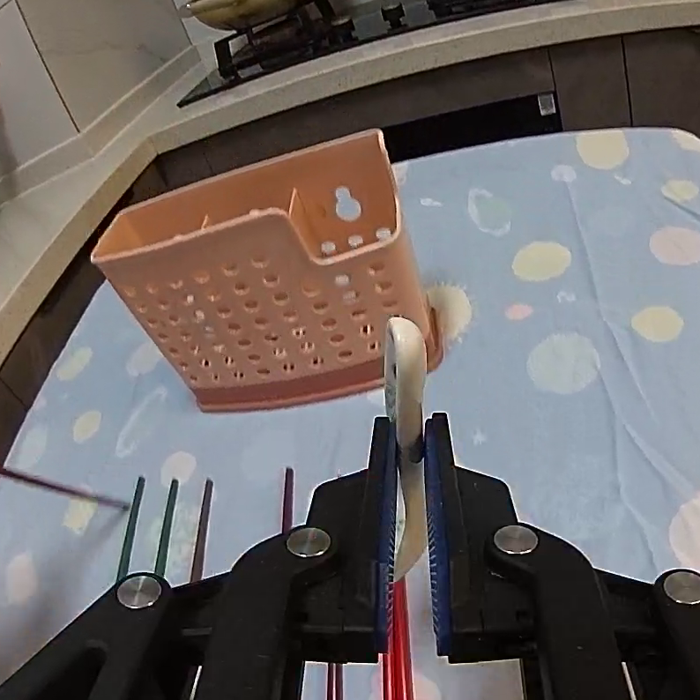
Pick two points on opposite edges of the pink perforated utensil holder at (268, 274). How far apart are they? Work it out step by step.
True size: about 15.7 cm
Edges: (230, 173), (298, 403)
Size in the image = sqrt((298 - 230)^2 + (403 - 173)^2) = 240 px
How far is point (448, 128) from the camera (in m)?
0.841
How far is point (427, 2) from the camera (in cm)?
97.2
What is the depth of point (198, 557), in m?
0.284
